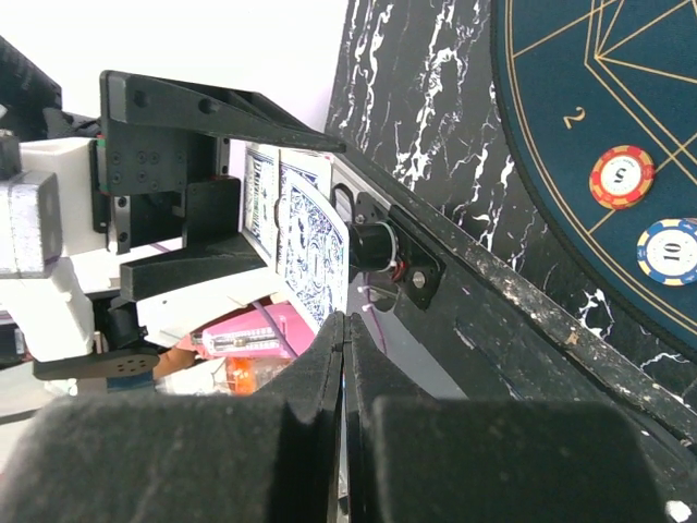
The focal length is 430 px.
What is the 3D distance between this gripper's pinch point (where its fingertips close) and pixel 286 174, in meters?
0.09

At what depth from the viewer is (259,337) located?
2.477ft

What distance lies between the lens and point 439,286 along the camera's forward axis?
49.4cm

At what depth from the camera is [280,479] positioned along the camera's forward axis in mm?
36

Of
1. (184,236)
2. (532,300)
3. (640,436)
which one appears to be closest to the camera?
(184,236)

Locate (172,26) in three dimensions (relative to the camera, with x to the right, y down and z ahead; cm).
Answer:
(-24.2, -32.8, 57.9)

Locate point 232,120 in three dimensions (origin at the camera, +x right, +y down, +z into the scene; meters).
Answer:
(-0.062, -0.077, 0.225)

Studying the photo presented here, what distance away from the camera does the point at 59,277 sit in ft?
1.21

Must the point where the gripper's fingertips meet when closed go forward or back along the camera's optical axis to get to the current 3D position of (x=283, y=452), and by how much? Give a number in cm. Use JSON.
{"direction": "back", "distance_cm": 11.3}

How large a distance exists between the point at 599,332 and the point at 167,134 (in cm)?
33.3

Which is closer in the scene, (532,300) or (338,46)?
(532,300)

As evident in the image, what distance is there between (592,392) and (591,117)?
0.21 meters

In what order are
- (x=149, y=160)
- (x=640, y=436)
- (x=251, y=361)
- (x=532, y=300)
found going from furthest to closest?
(x=251, y=361)
(x=532, y=300)
(x=640, y=436)
(x=149, y=160)

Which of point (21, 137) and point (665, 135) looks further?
point (665, 135)

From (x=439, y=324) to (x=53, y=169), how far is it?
15.83 inches

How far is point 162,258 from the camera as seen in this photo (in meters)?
0.24

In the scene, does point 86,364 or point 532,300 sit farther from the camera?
point 86,364

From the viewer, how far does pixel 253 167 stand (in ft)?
0.82

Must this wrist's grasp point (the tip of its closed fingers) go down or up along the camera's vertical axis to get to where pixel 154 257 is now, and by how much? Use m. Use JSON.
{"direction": "up", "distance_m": 0.024}

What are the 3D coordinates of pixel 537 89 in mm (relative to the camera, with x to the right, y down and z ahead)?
(157, -147, 353)

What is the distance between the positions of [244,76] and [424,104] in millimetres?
317

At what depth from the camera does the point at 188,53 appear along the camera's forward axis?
605 millimetres

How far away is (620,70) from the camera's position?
11.62 inches

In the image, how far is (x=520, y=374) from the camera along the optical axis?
403mm

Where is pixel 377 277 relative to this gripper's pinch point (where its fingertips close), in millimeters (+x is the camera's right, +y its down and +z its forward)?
(41, -4, 451)

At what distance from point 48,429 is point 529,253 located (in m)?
0.40

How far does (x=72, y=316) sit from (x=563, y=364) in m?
0.46
